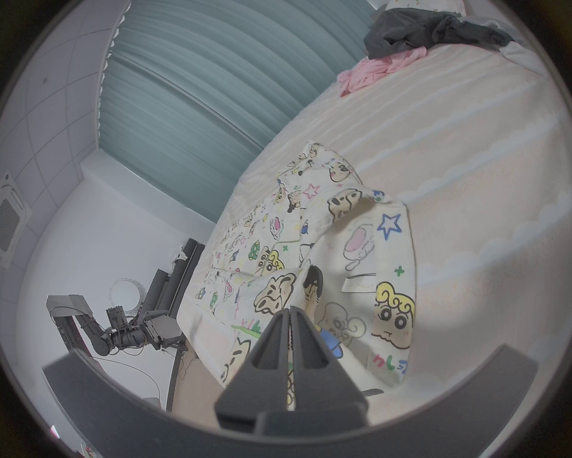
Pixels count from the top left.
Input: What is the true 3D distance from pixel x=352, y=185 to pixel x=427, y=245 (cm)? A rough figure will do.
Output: 10 centimeters
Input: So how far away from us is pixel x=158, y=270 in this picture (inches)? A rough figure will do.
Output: 70 inches
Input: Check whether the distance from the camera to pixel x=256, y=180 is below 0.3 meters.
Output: no
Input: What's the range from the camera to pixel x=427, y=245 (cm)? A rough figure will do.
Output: 9 centimeters
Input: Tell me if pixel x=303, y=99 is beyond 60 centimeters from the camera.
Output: yes
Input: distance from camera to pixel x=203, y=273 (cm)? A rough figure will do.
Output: 65 centimeters
